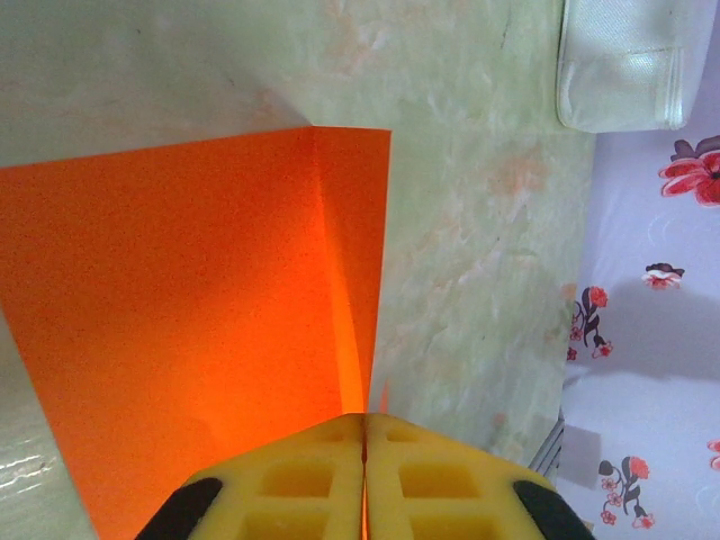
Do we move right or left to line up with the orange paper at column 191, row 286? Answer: left
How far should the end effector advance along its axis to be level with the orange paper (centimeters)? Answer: 3.4
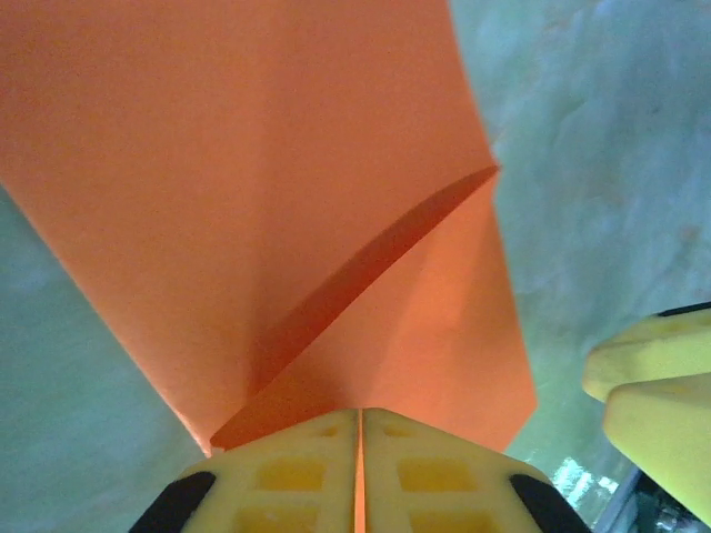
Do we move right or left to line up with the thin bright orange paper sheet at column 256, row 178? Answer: left
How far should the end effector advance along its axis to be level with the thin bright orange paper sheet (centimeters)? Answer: 1.0
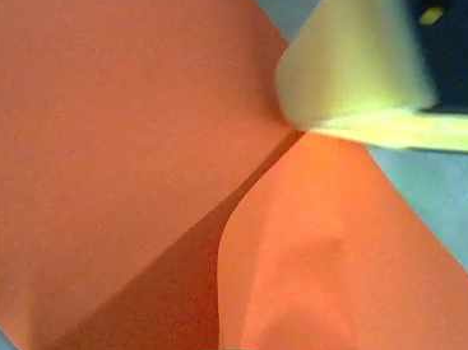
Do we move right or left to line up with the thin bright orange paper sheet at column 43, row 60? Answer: left
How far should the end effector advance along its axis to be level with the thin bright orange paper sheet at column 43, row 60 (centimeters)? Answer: 3.1
